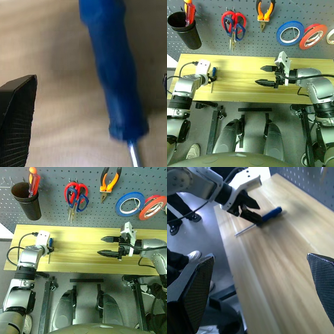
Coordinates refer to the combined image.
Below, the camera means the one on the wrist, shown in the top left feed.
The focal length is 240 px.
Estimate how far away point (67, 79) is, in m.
0.129
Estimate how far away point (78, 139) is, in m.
0.125
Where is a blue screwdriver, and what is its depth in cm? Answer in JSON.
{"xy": [110, 78], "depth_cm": 11.2}
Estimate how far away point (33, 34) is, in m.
0.136
